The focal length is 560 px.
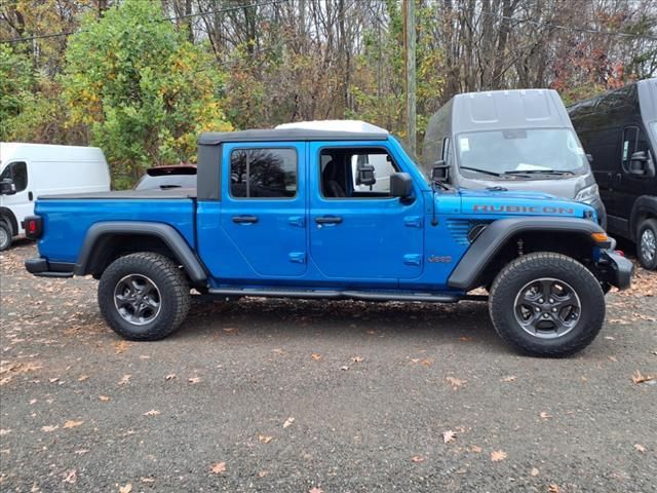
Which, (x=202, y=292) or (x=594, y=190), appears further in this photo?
(x=594, y=190)

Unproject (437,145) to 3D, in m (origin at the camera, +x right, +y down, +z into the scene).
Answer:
(1.76, -1.63, 8.97)

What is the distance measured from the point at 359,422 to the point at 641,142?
682cm

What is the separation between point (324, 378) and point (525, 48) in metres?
19.6

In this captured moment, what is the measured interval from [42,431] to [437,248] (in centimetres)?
318

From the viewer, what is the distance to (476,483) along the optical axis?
9.35 ft

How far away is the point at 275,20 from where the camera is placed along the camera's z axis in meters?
21.8

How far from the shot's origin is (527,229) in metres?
4.46

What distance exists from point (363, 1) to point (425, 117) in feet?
18.4

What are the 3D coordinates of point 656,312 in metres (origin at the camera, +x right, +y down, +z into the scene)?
(3.44, 0.69, 5.84)

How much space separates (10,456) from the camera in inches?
129

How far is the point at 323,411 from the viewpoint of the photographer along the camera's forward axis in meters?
3.70

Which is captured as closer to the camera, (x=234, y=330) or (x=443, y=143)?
(x=234, y=330)

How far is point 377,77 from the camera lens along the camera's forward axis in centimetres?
2130

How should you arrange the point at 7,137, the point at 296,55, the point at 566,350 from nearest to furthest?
the point at 566,350, the point at 7,137, the point at 296,55

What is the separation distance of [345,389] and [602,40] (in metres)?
20.4

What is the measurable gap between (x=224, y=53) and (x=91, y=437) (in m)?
19.8

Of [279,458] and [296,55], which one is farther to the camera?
[296,55]

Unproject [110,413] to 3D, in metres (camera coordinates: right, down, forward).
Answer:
(-1.48, 1.13, 3.78)

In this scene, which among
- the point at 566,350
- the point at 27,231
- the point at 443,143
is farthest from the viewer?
the point at 443,143

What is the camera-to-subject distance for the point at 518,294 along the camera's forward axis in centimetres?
448

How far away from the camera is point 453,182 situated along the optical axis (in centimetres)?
741

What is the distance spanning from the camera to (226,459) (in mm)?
3143
